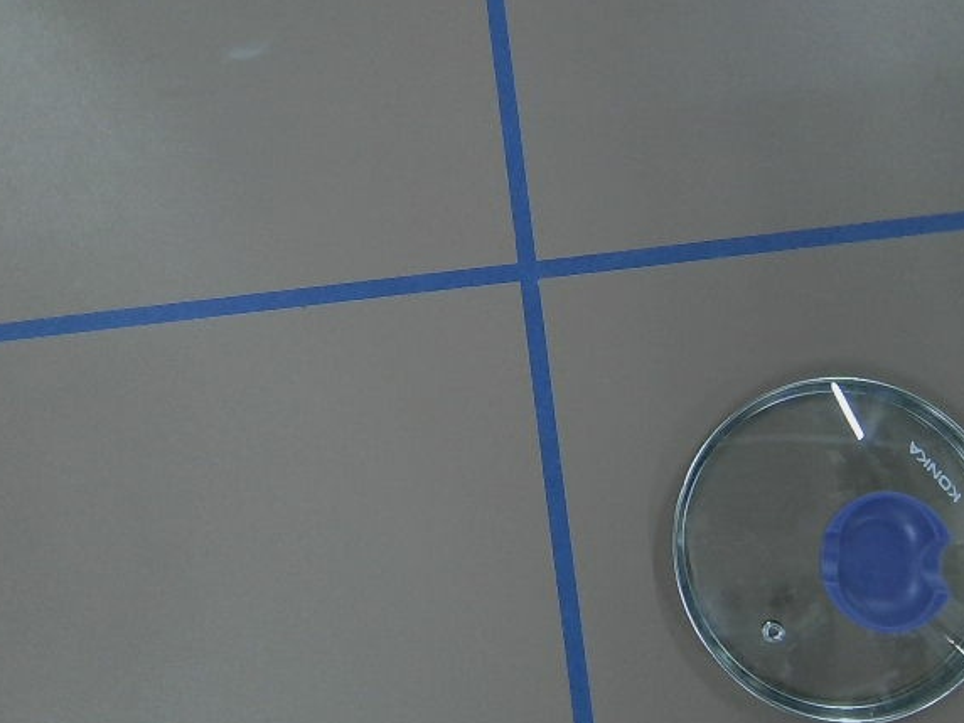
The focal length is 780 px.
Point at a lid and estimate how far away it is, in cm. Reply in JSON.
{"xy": [846, 530], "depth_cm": 36.5}
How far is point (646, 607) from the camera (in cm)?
41.4
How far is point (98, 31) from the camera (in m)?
0.449
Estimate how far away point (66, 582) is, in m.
0.420
